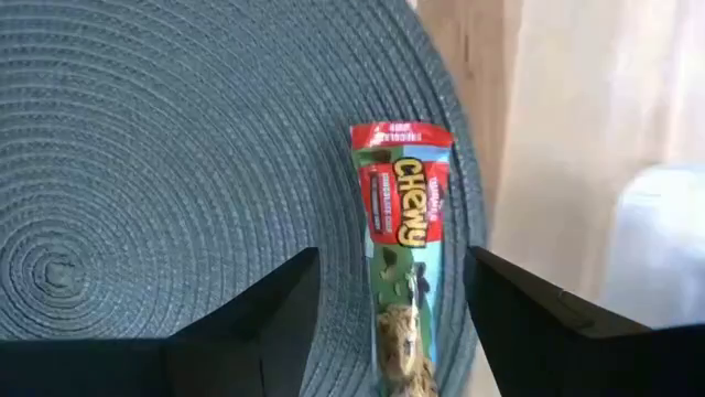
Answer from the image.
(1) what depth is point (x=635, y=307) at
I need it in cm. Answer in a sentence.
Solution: Along the camera's viewing axis, point (x=635, y=307) is 16.1 centimetres out.
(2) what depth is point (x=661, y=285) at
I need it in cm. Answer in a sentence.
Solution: Along the camera's viewing axis, point (x=661, y=285) is 16.0 centimetres out.
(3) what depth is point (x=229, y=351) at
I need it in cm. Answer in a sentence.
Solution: Along the camera's viewing axis, point (x=229, y=351) is 4.9 centimetres out.
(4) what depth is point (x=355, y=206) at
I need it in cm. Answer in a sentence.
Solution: Along the camera's viewing axis, point (x=355, y=206) is 15.1 centimetres out.
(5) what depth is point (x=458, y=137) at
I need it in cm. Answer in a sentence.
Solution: Along the camera's viewing axis, point (x=458, y=137) is 14.9 centimetres out.
